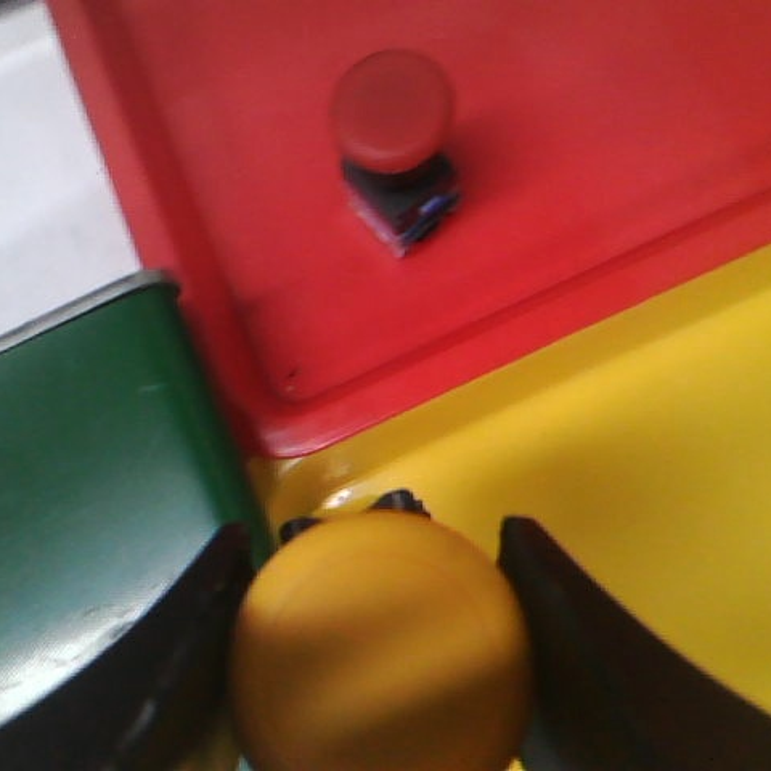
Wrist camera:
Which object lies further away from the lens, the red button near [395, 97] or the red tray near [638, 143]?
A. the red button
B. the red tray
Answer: B
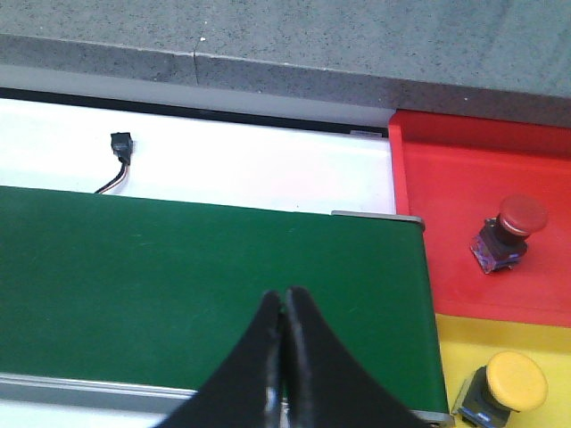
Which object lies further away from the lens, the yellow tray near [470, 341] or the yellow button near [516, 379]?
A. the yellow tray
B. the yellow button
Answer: A
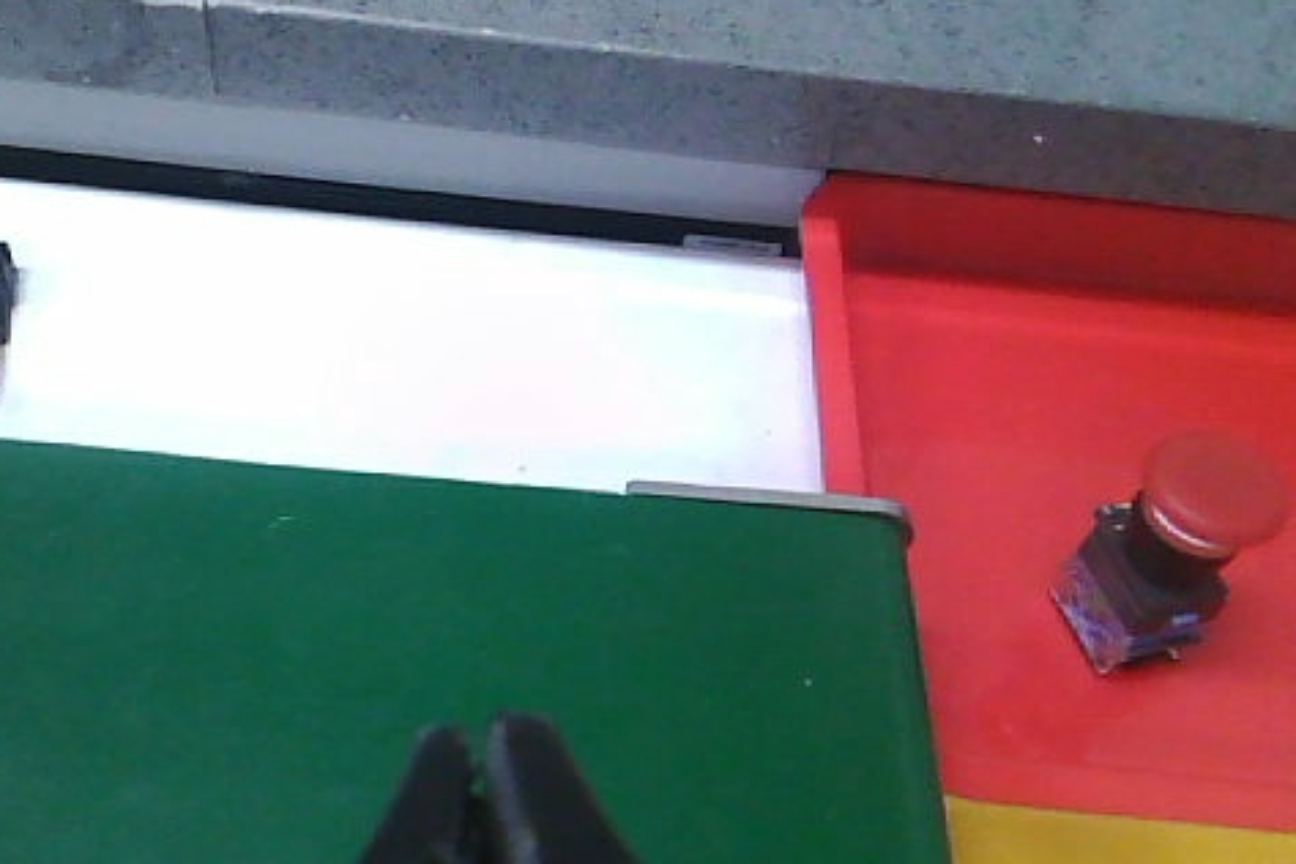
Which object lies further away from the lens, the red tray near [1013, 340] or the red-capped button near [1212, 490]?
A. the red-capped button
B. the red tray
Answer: B
